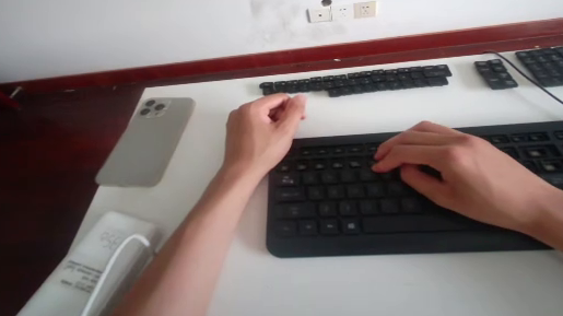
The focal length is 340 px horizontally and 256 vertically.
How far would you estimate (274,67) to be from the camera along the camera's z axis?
4.742 feet

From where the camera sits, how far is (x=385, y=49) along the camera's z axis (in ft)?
4.351

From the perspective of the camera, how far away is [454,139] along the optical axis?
292 mm

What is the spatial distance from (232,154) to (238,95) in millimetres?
157

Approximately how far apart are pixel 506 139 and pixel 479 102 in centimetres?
6.8

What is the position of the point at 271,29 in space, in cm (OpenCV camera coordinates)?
(-4.4, -68.1, 126.9)

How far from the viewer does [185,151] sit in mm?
451

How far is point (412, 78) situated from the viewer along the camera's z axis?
0.427 m

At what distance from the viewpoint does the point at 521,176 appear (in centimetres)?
28.3

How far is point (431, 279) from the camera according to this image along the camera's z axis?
1.042 ft

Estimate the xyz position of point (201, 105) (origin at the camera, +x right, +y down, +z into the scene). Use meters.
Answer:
(-0.115, -0.097, 0.483)

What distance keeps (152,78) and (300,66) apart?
0.739 metres

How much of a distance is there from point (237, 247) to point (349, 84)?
0.275 m

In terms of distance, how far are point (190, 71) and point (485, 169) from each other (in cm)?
153.4

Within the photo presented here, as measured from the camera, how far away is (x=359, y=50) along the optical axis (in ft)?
4.391

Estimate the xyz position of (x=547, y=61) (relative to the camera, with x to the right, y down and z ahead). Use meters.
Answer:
(0.350, -0.158, 0.401)

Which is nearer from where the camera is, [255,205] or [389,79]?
[255,205]

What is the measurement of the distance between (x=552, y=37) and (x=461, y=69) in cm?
121.9

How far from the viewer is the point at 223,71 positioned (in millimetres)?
1533
